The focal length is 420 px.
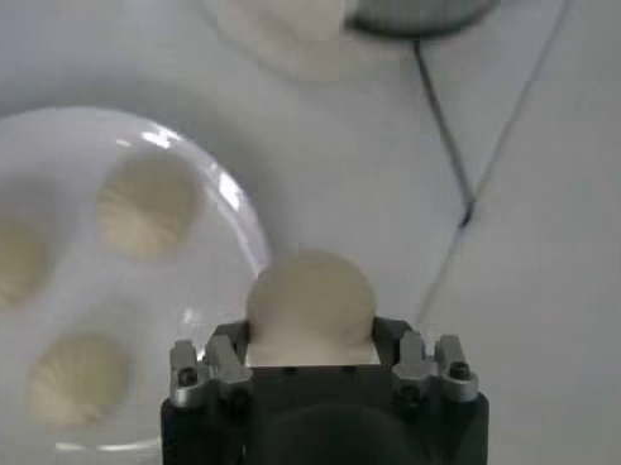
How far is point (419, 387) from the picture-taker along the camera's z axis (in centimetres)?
15.0

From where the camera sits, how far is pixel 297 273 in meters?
0.238

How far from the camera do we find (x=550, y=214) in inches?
21.69

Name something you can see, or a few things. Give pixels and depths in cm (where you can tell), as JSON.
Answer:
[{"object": "baozi", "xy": [310, 306], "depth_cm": 23.0}, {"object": "plate", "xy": [229, 202], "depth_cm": 39.5}, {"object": "black cord", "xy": [445, 134]}]

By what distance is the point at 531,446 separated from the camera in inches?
22.51

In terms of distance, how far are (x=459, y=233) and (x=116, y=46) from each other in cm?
41.9

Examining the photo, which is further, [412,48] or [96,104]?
[412,48]

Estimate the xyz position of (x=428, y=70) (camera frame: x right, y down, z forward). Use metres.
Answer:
(0.137, -0.189, 0.489)

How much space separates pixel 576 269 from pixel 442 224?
0.745 ft

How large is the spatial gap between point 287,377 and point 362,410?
0.110 ft

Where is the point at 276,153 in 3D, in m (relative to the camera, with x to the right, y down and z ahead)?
(-0.036, -0.081, 0.431)

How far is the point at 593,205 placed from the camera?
581mm

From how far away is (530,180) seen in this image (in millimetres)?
535

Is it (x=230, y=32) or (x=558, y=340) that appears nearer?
(x=230, y=32)

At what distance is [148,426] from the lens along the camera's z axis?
0.390m

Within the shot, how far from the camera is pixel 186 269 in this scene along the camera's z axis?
39.8 centimetres

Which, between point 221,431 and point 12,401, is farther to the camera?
point 12,401

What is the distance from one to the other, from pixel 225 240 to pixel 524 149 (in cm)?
38.9
